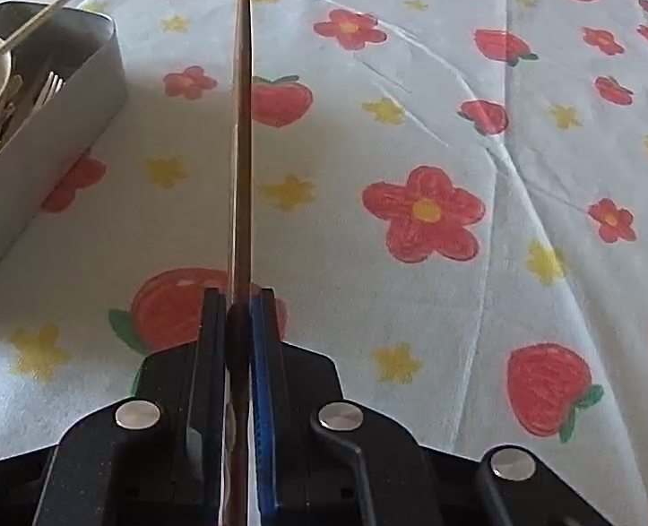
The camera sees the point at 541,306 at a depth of 27.6 centimeters.
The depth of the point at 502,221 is 30.6 centimeters.
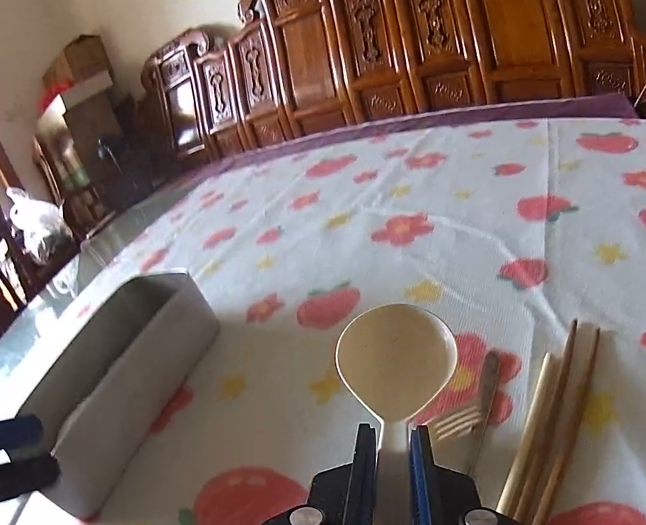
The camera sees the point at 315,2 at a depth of 125.1 centimeters.
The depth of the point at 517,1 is 92.6 centimeters.
